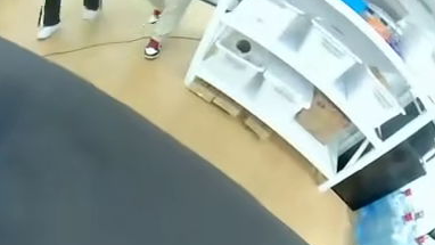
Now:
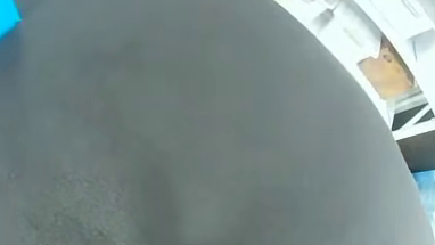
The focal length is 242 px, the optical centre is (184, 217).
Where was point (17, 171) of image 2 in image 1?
out of view
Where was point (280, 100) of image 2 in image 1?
[128, 210]
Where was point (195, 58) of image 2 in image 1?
[77, 193]
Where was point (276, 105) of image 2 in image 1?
[124, 214]
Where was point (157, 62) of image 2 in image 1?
[57, 198]
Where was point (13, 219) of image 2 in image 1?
out of view
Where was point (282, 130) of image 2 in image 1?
[128, 230]
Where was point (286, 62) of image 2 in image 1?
[137, 180]
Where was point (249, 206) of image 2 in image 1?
out of view
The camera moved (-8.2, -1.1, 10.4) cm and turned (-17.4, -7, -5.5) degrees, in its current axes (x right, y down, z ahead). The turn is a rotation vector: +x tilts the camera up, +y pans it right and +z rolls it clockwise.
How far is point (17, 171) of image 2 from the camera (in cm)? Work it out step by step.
In image 1: out of view, so can't triangulate
Estimated depth ≈ 10.1 cm
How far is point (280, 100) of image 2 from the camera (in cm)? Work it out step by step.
In image 1: (128, 210)
Lens distortion: too large to triangulate
Estimated depth ≈ 12.7 cm
